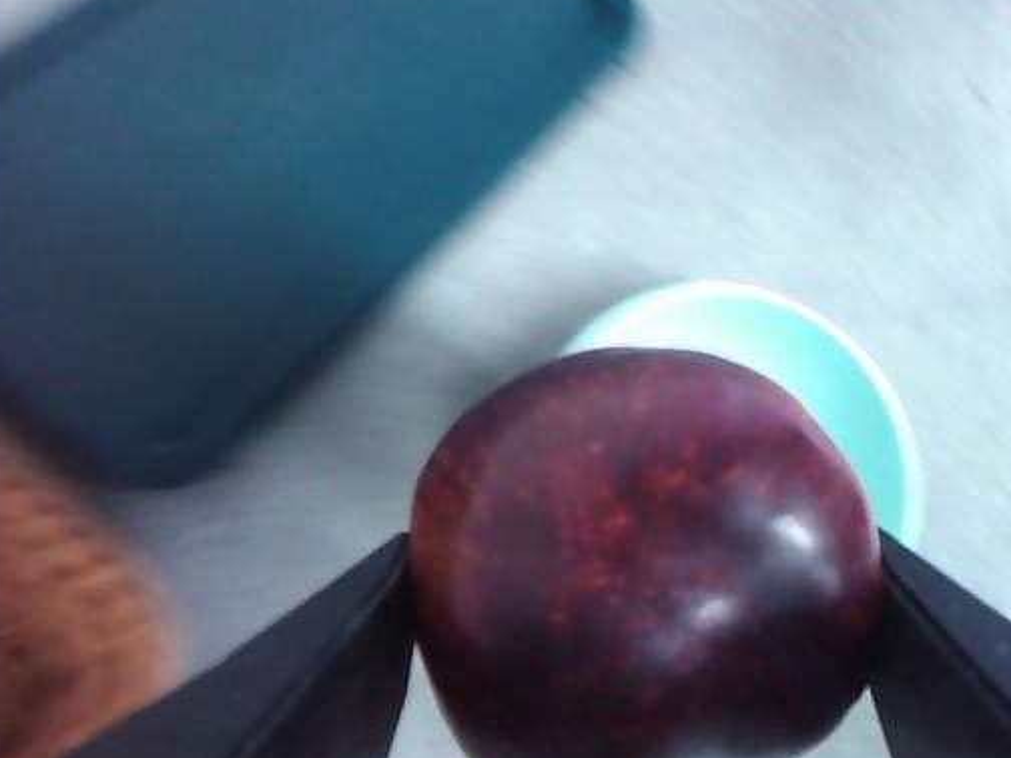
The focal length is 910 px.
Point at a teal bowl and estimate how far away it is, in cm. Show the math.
Location: (877, 406)
Opposite edges: (628, 299), (918, 458)
Apparent size = √((918 - 628)² + (458 - 299)²) = 331 px
Physical size ≈ 10.6 cm
Distance from the camera = focal length · physical size / apparent size = 910 · 10.6 / 331 = 29.1 cm
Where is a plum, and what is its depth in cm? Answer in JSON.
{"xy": [646, 586], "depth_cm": 9.8}
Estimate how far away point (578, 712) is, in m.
0.098
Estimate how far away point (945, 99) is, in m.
0.419
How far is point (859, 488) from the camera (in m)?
0.116
